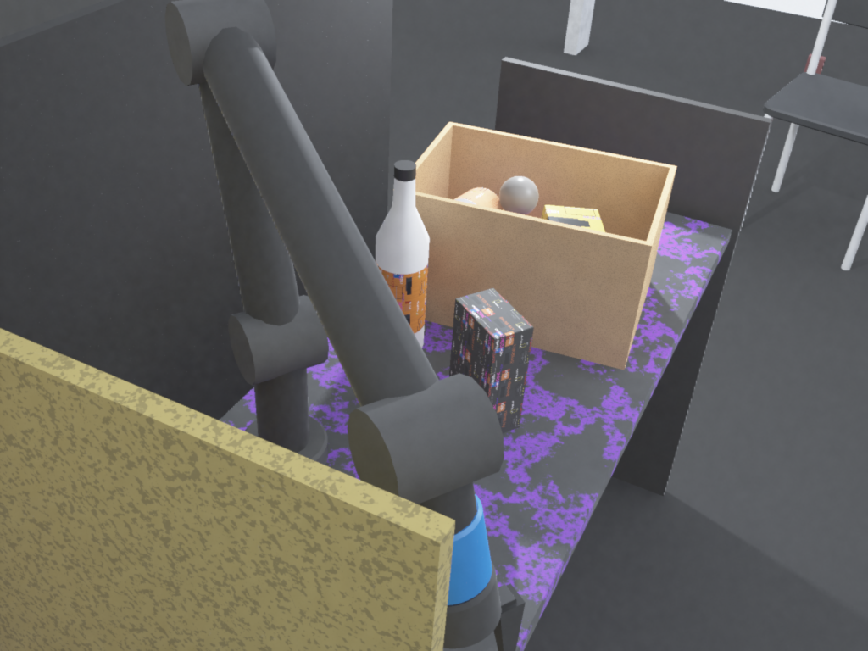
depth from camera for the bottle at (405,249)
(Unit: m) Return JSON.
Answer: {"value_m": 1.30}
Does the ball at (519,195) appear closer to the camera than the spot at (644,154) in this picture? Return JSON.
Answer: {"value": true}
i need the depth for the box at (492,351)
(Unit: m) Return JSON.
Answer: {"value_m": 1.18}
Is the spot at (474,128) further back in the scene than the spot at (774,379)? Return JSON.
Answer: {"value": false}
